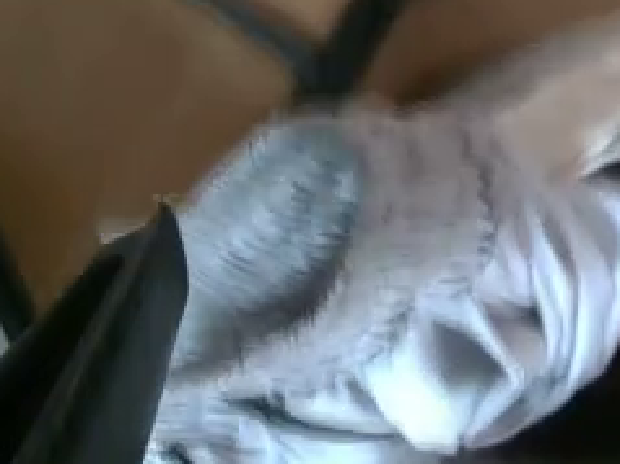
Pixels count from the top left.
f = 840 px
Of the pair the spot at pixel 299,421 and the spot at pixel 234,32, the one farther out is the spot at pixel 234,32.
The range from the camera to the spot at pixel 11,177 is 62.5cm.
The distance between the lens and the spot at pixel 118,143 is 63.0cm.
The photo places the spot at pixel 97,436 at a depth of 13.0cm.
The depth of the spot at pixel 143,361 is 15.1cm.
